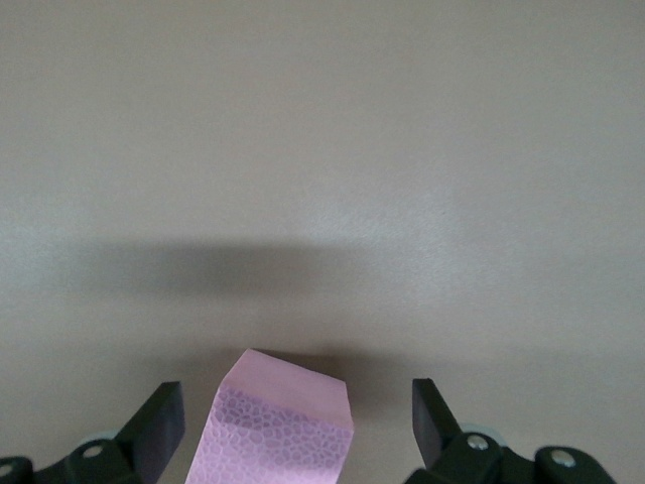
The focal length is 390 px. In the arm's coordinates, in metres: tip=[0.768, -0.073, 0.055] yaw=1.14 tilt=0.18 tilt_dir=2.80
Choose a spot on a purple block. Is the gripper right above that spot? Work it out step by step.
Purple block: at (278, 428)
Spot straight below the gripper: (306, 357)
Offset right in the picture ≈ -0.008 m
Offset up in the picture ≈ -0.015 m
Picture right, in the arm's axes = (cos(yaw), sin(yaw)) = (cos(1.14), sin(1.14)) = (0.418, 0.909)
Picture up, in the arm's axes = (-sin(yaw), cos(yaw)) = (-0.909, 0.418)
Move = offset right * picture right + offset up * picture up = -0.008 * (0.418, 0.909) + (-0.015) * (-0.909, 0.418) = (0.010, -0.014) m
Goal = tip + move = (0.768, -0.073) + (0.010, -0.014) = (0.778, -0.087) m
Distance to move = sqrt(0.010^2 + (-0.014)^2) = 0.017 m
Lined up (within 0.02 m)? 0.017 < 0.02, so yes
